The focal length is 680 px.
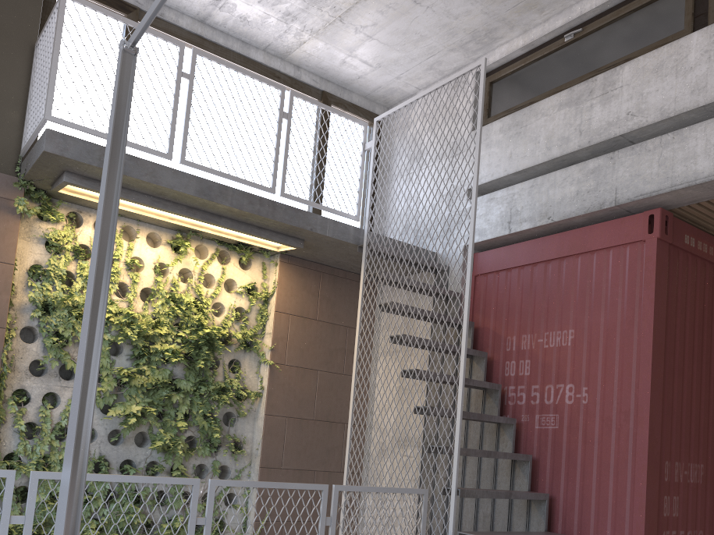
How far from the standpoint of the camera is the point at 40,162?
5045 millimetres

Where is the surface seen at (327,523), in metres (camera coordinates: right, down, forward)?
(-0.19, 1.65, 4.24)

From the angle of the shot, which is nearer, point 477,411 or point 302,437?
point 477,411

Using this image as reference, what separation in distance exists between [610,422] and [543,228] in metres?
1.78

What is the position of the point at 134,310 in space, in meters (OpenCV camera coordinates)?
(-1.95, 0.37, 6.00)

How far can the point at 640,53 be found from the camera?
222 inches

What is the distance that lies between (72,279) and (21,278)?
427 millimetres

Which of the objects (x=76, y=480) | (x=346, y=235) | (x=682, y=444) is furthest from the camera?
(x=346, y=235)

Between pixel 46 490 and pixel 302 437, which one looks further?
pixel 302 437

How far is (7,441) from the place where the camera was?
5193mm

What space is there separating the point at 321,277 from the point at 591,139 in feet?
9.20

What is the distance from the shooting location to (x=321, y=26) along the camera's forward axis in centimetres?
683

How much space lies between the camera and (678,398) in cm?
509

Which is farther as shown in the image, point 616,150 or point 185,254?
point 185,254

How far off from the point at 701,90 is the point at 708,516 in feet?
10.4

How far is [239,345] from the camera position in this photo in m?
6.54

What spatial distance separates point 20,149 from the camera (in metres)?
5.58

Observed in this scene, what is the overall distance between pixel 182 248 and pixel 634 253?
374 centimetres

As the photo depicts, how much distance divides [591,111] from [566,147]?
315mm

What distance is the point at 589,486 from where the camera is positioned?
503 centimetres

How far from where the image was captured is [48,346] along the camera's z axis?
5.49 meters

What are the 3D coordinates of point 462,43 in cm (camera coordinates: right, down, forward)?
(99, -207, 689)

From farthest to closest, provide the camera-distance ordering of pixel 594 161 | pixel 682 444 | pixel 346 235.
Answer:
1. pixel 346 235
2. pixel 594 161
3. pixel 682 444
